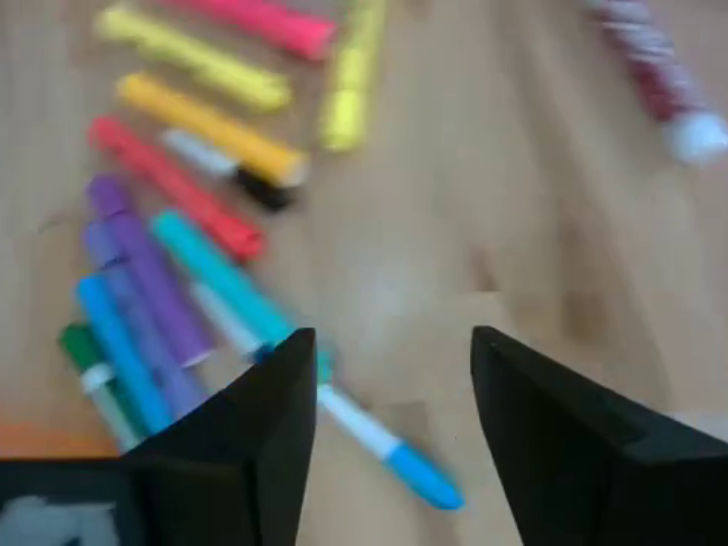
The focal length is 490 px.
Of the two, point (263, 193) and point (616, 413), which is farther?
point (263, 193)

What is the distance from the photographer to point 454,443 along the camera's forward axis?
23.3 cm

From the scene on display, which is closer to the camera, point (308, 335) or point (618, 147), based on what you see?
point (308, 335)

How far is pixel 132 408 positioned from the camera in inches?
10.28

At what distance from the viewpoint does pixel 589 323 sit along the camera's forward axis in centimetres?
22.3

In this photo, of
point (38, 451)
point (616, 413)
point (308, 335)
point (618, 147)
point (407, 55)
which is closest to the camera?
point (616, 413)

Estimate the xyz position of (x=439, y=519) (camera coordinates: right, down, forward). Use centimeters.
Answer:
(3.5, 11.6, 23.3)

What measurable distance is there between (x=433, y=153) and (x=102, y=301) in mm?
193

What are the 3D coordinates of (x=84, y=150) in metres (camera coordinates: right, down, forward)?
(-0.170, -0.074, 0.293)

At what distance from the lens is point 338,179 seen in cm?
25.4

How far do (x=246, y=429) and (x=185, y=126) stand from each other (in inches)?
9.41

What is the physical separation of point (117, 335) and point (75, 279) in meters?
0.056

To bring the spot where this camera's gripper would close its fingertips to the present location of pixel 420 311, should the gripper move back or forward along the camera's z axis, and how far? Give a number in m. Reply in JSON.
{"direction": "forward", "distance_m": 0.131}

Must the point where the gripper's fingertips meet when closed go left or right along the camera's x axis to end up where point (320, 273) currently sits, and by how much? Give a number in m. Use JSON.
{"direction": "left", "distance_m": 0.031}

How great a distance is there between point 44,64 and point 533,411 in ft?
1.171

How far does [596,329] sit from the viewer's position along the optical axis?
0.728 ft

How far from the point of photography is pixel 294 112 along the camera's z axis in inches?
10.28

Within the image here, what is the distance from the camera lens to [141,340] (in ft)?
0.852

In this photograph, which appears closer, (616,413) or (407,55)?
(616,413)

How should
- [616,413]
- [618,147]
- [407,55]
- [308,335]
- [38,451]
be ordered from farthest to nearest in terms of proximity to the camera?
[38,451]
[407,55]
[618,147]
[308,335]
[616,413]

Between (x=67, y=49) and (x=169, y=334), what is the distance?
19.6cm

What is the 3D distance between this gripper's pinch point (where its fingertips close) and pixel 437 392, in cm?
13.6

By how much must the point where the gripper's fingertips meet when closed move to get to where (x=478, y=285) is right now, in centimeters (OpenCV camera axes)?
(4.6, -1.2, 12.6)

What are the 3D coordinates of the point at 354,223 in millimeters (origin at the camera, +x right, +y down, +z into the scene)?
(-5, -25, 251)

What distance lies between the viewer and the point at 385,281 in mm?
246

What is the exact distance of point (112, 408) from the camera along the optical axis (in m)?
0.260

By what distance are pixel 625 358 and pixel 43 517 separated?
0.231 meters
